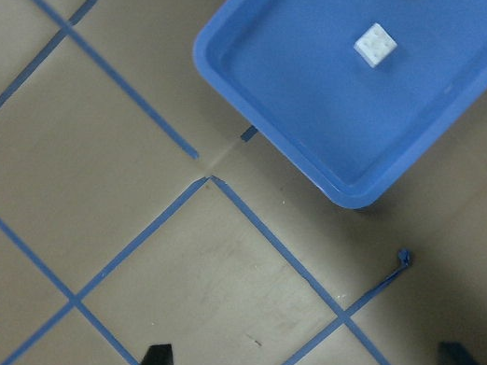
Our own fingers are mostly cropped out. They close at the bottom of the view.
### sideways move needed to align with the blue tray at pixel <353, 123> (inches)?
With respect to the gripper tips, the lateral displacement of the blue tray at pixel <353, 123> is 2.9 in right.

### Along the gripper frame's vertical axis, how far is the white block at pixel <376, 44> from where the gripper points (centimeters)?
In the gripper's frame, the vertical correction needed to align with the white block at pixel <376, 44> is 18.2 cm up.

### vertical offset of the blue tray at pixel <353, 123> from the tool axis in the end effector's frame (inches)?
The up/down offset of the blue tray at pixel <353, 123> from the tool axis, in the gripper's frame, is 3.9 in up.

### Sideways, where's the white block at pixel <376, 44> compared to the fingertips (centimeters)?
Centering the tool tip on the white block at pixel <376, 44> calls for a sideways translation of 9.6 cm right.

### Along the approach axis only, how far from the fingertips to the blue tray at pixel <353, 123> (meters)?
Counting only the direction the gripper points, the blue tray at pixel <353, 123> is ahead of the jaw tips by 0.324 m.

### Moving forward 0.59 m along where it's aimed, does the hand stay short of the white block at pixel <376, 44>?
Nope.

